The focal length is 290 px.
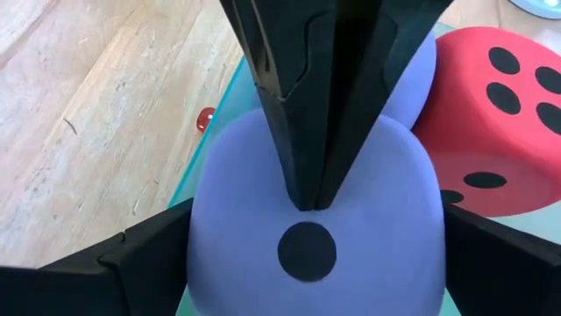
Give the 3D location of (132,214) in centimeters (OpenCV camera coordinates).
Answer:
(-8.8, 3.2, 16.8)

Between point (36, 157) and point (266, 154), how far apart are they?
6.60 inches

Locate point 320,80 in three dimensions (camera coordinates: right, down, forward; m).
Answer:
(0.009, -0.018, 0.064)

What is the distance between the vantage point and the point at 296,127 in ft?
0.226

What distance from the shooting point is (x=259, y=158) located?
0.086 metres

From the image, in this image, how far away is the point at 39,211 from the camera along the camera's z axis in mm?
159

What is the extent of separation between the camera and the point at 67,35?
0.214 m

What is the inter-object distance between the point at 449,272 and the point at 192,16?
258 mm

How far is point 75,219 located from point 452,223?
0.609 ft

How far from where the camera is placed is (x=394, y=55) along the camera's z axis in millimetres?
66

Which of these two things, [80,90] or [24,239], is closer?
[24,239]

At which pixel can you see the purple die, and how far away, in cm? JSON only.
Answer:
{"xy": [385, 193], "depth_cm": 8.5}

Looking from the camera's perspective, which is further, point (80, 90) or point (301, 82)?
point (80, 90)

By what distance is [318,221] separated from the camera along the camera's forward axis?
0.083 meters

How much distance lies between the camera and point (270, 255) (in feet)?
0.264

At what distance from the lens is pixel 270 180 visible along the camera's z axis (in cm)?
8.5

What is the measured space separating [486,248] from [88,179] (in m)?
0.197

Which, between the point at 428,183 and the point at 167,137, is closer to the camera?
the point at 428,183
